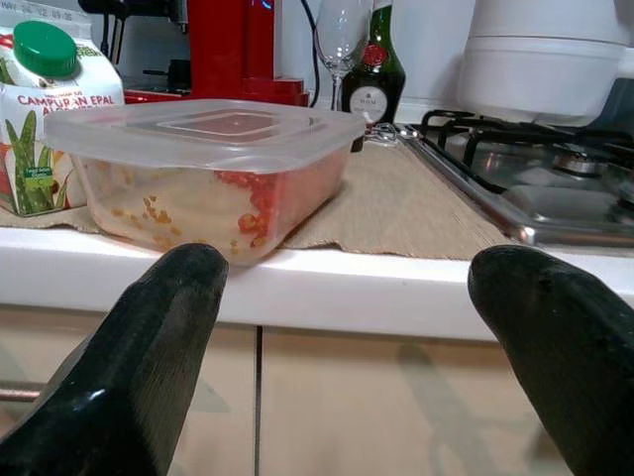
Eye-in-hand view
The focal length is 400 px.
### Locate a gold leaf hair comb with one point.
not in frame

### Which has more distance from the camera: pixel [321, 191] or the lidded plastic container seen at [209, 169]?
pixel [321, 191]

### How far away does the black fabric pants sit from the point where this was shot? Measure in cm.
no black fabric pants in this image

